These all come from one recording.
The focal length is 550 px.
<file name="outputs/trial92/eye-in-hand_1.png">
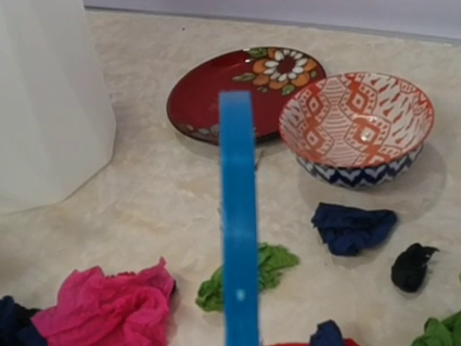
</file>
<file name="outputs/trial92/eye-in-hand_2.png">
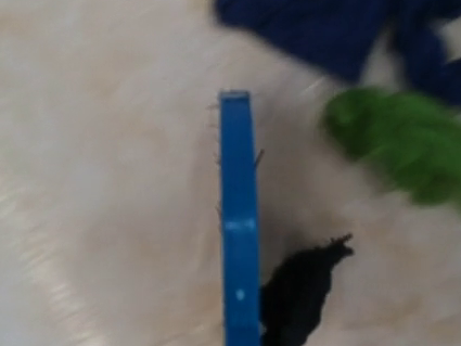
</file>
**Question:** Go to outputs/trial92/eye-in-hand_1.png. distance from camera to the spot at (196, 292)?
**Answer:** 0.394 m

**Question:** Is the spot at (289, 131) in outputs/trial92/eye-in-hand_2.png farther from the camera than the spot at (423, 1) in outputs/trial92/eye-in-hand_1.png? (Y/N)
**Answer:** N

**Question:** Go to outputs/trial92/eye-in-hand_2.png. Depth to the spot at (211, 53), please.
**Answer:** 0.199 m

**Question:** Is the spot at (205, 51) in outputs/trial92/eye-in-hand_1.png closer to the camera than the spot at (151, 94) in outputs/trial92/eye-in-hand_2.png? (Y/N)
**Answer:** N

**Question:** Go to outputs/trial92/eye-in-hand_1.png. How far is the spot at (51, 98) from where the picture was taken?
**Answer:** 0.442 m

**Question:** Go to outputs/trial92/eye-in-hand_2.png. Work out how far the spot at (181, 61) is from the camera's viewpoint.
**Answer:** 0.199 m

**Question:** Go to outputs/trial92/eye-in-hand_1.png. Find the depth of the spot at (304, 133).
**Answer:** 0.456 m

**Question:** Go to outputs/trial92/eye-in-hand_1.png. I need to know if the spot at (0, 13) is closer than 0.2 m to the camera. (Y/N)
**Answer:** N

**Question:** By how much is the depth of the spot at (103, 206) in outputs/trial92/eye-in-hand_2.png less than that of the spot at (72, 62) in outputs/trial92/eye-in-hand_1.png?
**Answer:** 0.247 m

